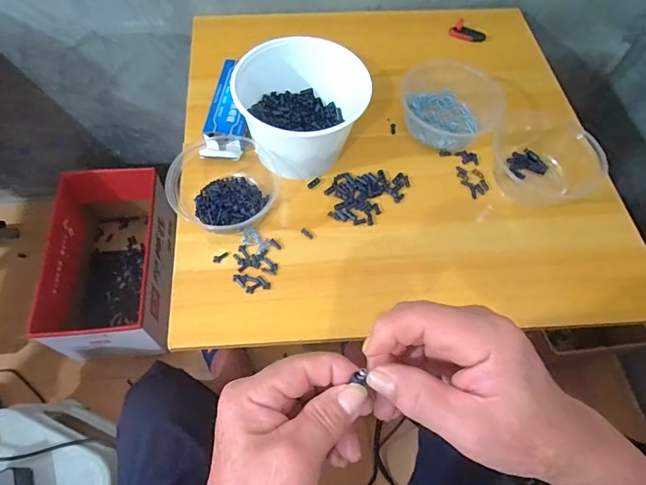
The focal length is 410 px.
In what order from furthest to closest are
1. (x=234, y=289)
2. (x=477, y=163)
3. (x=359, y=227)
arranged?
(x=477, y=163) > (x=359, y=227) > (x=234, y=289)

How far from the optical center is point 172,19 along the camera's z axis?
2.308ft

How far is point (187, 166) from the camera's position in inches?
21.74

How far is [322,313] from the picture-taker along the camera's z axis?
1.537 feet

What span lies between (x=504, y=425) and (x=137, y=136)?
3.159 ft

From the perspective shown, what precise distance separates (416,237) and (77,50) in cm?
69.6

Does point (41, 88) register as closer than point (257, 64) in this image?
No

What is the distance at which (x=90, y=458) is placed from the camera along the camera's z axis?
604mm

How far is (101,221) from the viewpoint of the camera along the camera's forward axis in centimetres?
105.4

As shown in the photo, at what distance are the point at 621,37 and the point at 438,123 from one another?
499mm

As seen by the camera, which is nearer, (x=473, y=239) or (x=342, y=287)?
(x=342, y=287)

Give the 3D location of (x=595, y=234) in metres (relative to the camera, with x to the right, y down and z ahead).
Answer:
(0.345, -0.010, 0.559)

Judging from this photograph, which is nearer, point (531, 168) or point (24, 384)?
point (531, 168)

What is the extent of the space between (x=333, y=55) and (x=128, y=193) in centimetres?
67.6

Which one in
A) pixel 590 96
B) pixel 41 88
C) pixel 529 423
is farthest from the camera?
pixel 590 96

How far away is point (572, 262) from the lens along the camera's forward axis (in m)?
0.554

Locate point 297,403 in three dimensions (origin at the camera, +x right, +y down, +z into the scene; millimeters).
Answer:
(-16, 98, 251)

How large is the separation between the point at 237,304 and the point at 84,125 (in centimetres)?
69.8

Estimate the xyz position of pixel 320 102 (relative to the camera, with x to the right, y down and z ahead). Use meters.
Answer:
(-0.005, -0.198, 0.587)

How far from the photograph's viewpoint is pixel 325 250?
51.4 cm

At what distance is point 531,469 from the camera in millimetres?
219

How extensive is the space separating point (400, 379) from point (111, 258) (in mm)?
978

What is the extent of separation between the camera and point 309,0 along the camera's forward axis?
2.336 feet
